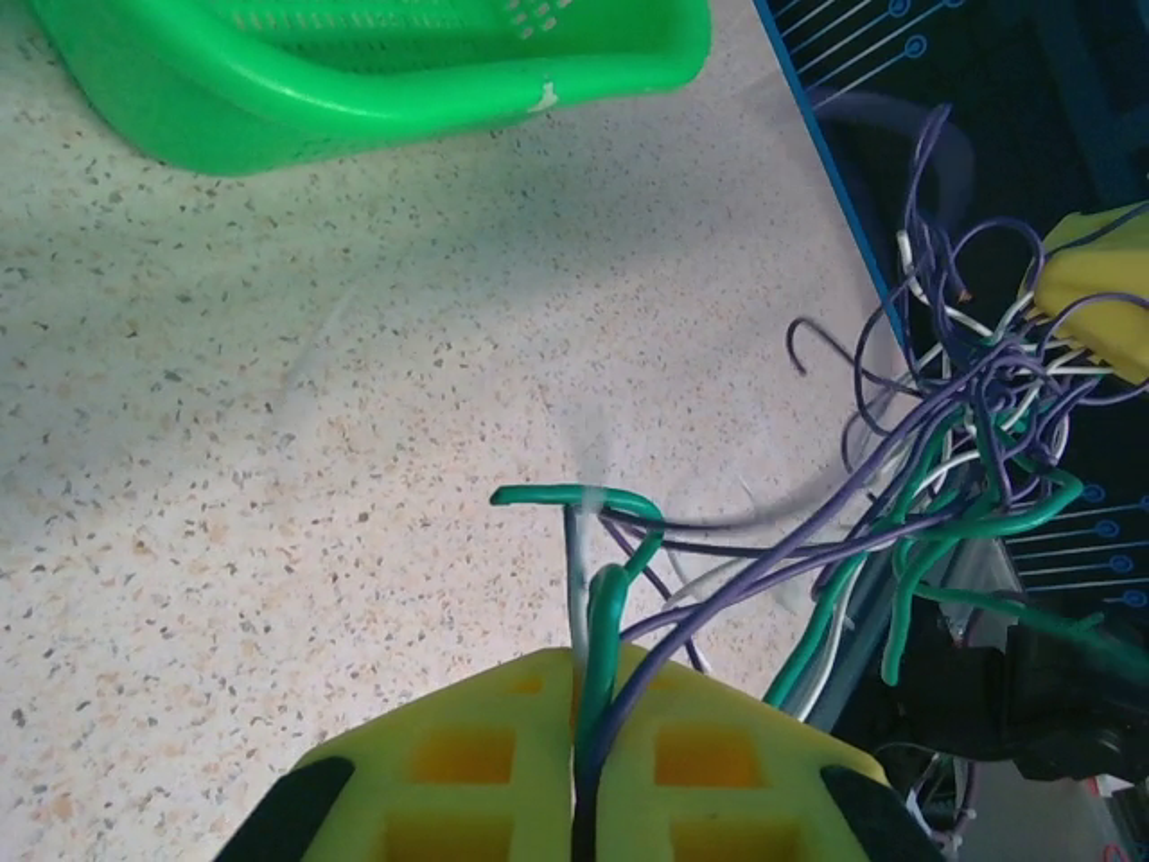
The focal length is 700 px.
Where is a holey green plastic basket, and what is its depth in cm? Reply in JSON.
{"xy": [218, 85], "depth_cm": 14.5}
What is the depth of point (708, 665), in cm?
34.3
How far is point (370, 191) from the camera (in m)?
0.277
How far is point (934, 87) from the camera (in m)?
0.591
